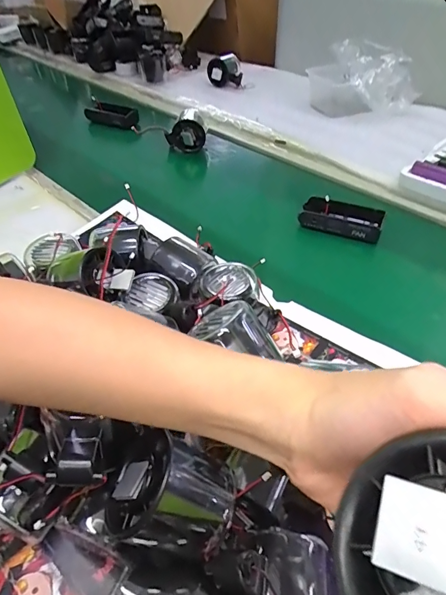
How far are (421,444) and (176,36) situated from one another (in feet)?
3.243

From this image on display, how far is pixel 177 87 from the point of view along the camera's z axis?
91.0cm

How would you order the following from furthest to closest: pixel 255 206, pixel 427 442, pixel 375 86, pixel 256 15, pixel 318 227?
pixel 256 15 → pixel 255 206 → pixel 375 86 → pixel 318 227 → pixel 427 442

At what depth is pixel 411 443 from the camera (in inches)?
4.58

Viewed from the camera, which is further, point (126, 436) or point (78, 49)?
point (78, 49)

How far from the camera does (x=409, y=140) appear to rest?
31.68 inches

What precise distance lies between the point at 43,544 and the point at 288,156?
0.627 metres

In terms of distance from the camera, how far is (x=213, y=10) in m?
0.936

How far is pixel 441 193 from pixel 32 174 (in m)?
0.612

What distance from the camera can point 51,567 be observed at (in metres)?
0.270

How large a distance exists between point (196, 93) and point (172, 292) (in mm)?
727

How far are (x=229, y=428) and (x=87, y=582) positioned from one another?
186 millimetres

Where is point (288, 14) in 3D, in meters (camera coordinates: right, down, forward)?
(0.144, -0.617, 0.882)

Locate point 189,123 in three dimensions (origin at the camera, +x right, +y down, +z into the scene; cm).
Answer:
(-5.5, -28.9, 67.0)

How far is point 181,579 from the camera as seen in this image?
226 mm

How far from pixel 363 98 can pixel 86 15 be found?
64.8 cm

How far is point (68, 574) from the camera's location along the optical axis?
269 millimetres

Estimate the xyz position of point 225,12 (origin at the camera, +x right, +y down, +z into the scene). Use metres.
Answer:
(0.005, -0.673, 0.957)

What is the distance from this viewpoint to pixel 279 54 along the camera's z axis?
0.954 metres

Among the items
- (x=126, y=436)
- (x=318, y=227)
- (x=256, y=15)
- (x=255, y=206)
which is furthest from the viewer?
(x=256, y=15)

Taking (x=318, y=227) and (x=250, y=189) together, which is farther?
(x=250, y=189)

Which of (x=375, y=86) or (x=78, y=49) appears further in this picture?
(x=78, y=49)

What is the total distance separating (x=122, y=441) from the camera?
250 millimetres
